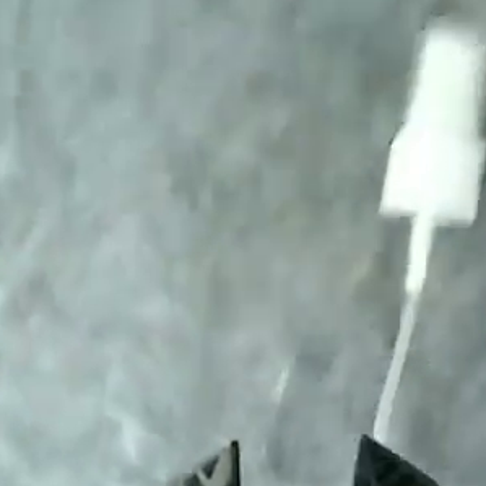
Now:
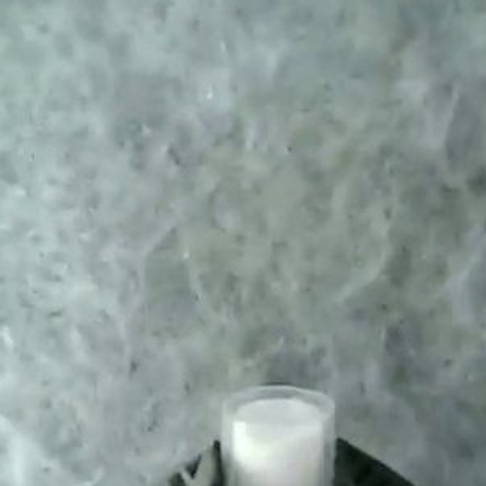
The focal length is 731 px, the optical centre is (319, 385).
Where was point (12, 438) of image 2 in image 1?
[125, 424]
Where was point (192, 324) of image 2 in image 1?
[249, 325]
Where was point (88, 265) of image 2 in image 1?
[167, 290]
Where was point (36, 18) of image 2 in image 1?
[107, 110]
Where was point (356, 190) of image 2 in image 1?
[359, 212]
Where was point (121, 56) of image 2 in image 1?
[173, 131]
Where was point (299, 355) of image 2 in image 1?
[331, 338]
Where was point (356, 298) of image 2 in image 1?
[368, 291]
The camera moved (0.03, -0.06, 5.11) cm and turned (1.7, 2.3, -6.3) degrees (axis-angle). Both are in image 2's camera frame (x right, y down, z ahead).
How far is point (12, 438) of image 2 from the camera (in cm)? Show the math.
Same point in image 1: (125, 424)
Lens distortion: small
With the camera's turn undone = (125, 424) rotated by (-1.7, -2.3, 6.3) degrees = (89, 423)
Parallax in x = 89 - 12 = 77 px
Pixels from centre = 89 - 319 = -230 px
Depth = (focal length × move right - pixels from centre × move ahead) / parallax = (731 × 0.03 - (-230) × 5.11) / 77 = (21.93 - (-1175.3)) / 77 = 1197.23 / 77 = 15.5 cm
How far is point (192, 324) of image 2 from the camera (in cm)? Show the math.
Same point in image 1: (249, 325)
Lens distortion: small
With the camera's turn undone = (249, 325) rotated by (-1.7, -2.3, 6.3) degrees = (225, 338)
Parallax in x = 225 - 192 = 33 px
Pixels from centre = 225 - 319 = -94 px
Depth = (focal length × move right - pixels from centre × move ahead) / parallax = (731 × 0.03 - (-94) × 5.11) / 33 = (21.93 - (-480.34)) / 33 = 502.27 / 33 = 15.2 cm
